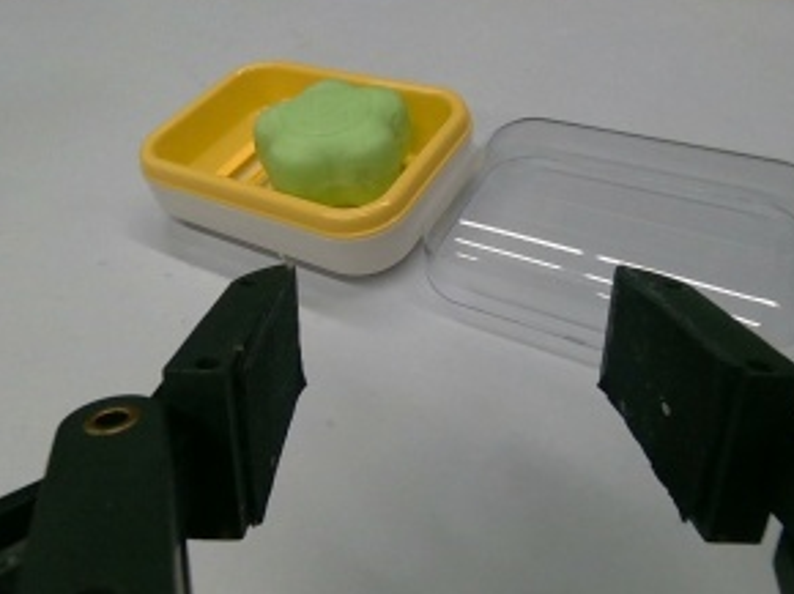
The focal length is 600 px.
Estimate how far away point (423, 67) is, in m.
0.346
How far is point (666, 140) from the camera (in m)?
0.272
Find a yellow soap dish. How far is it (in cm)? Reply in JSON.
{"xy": [250, 212], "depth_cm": 23.0}
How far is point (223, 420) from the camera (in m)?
0.071
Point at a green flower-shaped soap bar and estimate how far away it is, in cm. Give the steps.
Position in the image: (332, 135)
Opposite edges: (255, 130), (403, 155)
Apparent span = sqrt((403 - 255)^2 + (155 - 130)^2) = 150 px
Actual span: about 6.1 cm
Depth = focal length * actual span / apparent span = 600 * 6.1 / 150 = 24.4 cm
